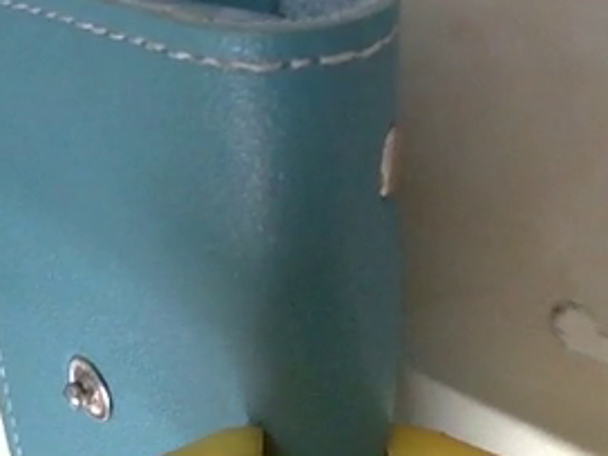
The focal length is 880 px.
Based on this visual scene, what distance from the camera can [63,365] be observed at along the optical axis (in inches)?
4.58

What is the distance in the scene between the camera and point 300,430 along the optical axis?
8.3 cm

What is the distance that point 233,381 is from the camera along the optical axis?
87mm

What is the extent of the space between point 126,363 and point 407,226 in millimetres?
36

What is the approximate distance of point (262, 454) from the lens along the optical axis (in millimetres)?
86

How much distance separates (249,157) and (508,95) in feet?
0.098

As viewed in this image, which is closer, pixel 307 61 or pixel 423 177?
pixel 307 61

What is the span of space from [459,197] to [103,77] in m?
0.039

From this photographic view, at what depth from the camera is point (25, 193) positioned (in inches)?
4.12

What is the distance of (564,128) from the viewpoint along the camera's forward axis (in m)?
0.085

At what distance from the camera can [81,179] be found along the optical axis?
3.70 inches

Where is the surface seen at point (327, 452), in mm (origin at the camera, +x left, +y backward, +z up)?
(-2, -84, -21)

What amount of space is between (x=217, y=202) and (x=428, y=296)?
1.38 inches

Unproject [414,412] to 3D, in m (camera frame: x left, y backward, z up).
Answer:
(-0.014, -0.111, -0.023)

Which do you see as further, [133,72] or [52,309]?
[52,309]

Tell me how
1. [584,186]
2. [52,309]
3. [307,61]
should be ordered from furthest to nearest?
[52,309]
[584,186]
[307,61]

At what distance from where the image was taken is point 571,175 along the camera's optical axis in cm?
8.7

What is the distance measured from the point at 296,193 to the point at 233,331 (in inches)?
0.72

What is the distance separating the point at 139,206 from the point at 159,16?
0.022 m

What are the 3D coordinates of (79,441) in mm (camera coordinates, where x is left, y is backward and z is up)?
(30, -122, -28)

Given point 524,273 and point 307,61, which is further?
point 524,273

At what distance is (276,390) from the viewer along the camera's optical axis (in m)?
0.082

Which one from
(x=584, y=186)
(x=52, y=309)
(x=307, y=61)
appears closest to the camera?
(x=307, y=61)
